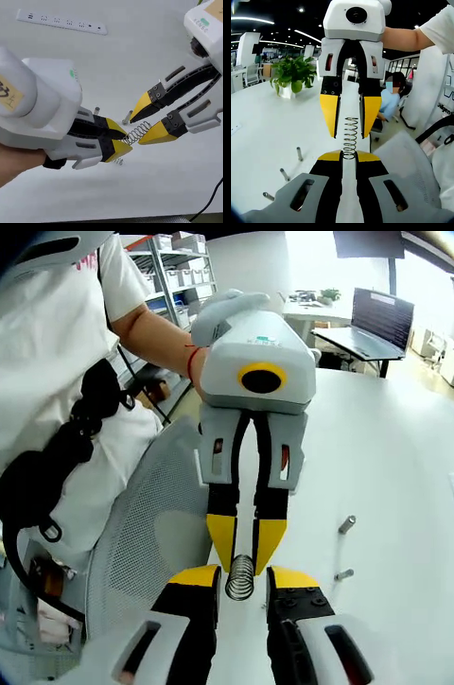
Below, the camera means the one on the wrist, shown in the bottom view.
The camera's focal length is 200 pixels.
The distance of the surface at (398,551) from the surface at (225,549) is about 0.337 meters.
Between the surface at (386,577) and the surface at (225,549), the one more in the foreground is the surface at (225,549).
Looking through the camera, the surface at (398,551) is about 0.229 meters away.
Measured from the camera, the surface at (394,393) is 0.489 meters away.
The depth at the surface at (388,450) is 0.364 meters.
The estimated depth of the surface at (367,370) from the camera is 1.707 meters.
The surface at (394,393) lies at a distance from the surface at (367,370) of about 1.762 meters.
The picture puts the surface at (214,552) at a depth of 0.320 meters.
